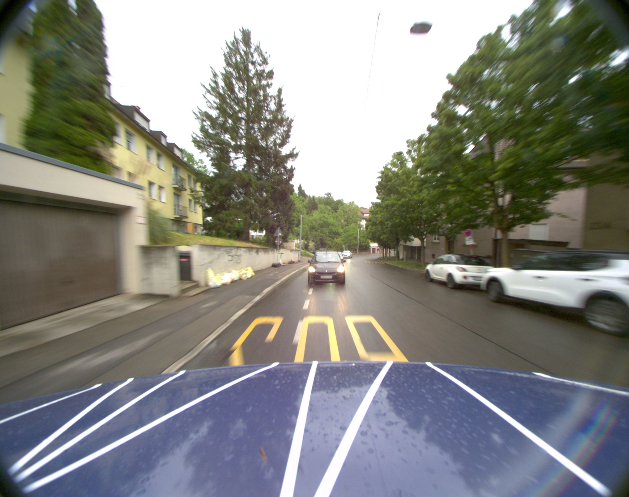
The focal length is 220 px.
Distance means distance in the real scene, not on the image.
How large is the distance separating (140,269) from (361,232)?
7412cm

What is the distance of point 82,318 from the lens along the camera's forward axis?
4625mm

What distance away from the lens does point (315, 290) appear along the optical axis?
890 centimetres

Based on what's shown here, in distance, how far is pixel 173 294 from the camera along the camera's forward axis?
20.7ft

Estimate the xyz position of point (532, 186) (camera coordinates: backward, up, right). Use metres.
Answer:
(-9.03, 2.61, 8.85)

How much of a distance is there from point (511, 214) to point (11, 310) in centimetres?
1491

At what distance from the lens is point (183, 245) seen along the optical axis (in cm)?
1024

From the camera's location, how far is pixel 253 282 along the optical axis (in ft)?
33.8

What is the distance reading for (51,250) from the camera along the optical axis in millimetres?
4290

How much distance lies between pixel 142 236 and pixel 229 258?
4015 millimetres

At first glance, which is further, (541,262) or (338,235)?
(338,235)

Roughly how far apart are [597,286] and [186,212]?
28238mm

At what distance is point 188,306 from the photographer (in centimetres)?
615

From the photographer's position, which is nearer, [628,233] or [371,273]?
[628,233]

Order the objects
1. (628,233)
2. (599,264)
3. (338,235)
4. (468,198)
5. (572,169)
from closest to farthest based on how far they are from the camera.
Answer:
(599,264)
(628,233)
(468,198)
(572,169)
(338,235)

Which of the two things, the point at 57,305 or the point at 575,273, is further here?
the point at 575,273

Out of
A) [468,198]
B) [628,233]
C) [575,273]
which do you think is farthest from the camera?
[468,198]

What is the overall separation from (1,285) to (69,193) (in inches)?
73.7

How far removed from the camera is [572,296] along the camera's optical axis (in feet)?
15.2

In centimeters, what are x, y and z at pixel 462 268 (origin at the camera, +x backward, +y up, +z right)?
(-870, -69, 579)

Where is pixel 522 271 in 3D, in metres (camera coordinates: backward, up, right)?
(-5.72, -0.52, 5.35)

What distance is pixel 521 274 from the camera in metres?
5.88

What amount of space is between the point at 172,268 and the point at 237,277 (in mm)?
4027
